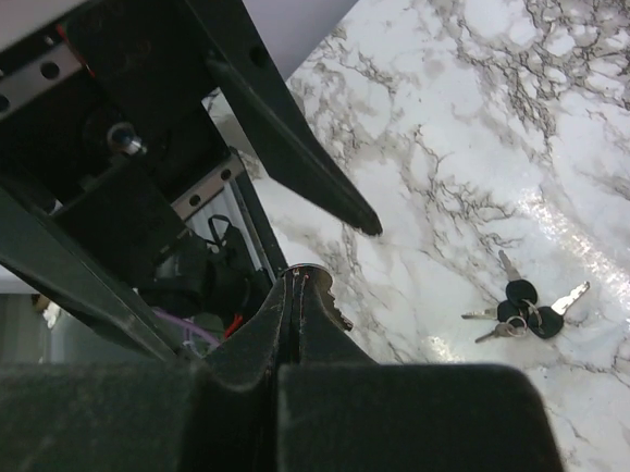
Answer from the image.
(1) Given point (363, 139) and point (541, 38), return the one closer to the camera.
Solution: Point (541, 38)
(2) Given point (429, 64) and point (624, 11), return the one closer to the camera.
Solution: Point (624, 11)
(3) Given point (622, 337) and point (540, 16), return the one closer to the camera.
Solution: Point (622, 337)
(4) How far do you reckon point (624, 11) is from point (622, 337)?
Solution: 27.6 cm
(5) How far apart, point to point, are point (387, 190) and point (429, 64)?
Solution: 15.4 cm
(6) How far back from the lens is point (387, 190)?
Solution: 46.0 cm
(7) Between point (541, 38) and point (363, 139), what's the distance?
Solution: 20.3 cm
